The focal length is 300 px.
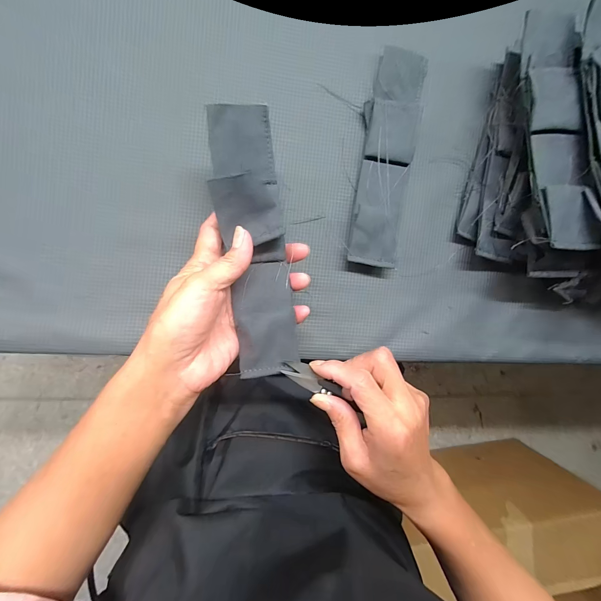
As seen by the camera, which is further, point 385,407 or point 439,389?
point 439,389

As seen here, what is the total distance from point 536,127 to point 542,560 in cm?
143.2

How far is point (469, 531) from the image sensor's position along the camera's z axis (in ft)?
0.74

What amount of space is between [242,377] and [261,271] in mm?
80

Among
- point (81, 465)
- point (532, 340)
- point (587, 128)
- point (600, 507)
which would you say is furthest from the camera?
point (600, 507)

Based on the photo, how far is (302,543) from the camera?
175 millimetres

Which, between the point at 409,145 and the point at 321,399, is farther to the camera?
the point at 409,145

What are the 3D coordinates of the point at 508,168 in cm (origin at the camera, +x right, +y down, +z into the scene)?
(19.0, -12.1, 27.8)

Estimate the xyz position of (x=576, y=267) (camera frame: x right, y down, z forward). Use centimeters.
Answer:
(24.3, -2.9, 26.7)

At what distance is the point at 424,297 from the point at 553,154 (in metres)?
0.15

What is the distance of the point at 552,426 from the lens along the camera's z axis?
1246 mm

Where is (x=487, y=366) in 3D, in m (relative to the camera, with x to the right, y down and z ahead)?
(0.749, 0.265, 1.214)

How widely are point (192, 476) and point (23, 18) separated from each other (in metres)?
0.60

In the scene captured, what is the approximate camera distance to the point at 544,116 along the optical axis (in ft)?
0.81

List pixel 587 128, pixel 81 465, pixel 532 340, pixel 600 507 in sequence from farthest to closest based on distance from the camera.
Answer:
pixel 600 507
pixel 532 340
pixel 587 128
pixel 81 465

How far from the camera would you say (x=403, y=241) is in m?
0.29

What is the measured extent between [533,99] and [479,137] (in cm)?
4.8

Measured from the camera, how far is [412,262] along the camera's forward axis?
297mm

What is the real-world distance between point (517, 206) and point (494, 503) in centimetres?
129.0

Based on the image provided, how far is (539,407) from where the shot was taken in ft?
4.05

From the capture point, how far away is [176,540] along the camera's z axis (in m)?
0.18

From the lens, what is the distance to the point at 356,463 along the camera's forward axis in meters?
0.21

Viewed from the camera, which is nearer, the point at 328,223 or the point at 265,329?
the point at 265,329
